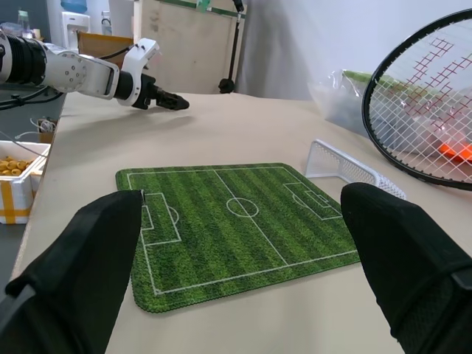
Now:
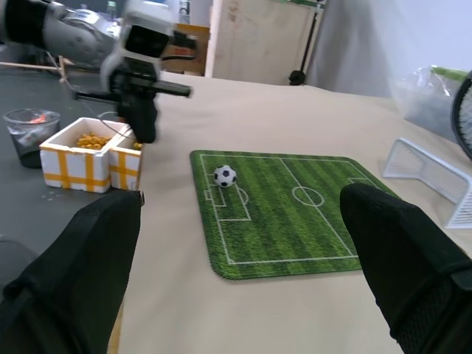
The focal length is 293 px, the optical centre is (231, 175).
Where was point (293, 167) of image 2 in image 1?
[227, 178]
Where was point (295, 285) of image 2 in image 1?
[230, 306]
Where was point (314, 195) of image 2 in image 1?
[249, 206]
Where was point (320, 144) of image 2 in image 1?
[250, 151]
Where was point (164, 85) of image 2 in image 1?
moved
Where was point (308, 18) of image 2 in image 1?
[231, 27]
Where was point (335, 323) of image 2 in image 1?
[273, 340]
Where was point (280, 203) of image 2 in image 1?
[213, 218]
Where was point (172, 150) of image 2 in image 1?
[92, 173]
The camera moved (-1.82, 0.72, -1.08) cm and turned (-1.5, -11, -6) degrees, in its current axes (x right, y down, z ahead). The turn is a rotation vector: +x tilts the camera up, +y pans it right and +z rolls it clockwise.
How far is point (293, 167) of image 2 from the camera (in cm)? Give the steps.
In image 1: (227, 178)
Lens distortion: small
Without the rotation = (227, 178) rotated by (1.5, 11, 6) degrees = (284, 173)
Shift in x = 284 - 293 = -9 px, too small to triangulate
Estimated depth ≈ 38.9 cm
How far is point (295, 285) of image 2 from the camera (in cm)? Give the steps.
In image 1: (230, 306)
Lens distortion: small
Without the rotation = (230, 306) rotated by (1.5, 11, 6) degrees = (273, 301)
Shift in x = 273 - 295 = -22 px
Pixels from centre = 273 - 231 = 42 px
Depth = (focal length * move right - pixels from centre * move ahead) / shift = (293 * (-1.82) - 42 * (-1.08)) / (-22) = (-533.26 - (-45.36)) / (-22) = -487.9 / (-22) = 22.2 cm
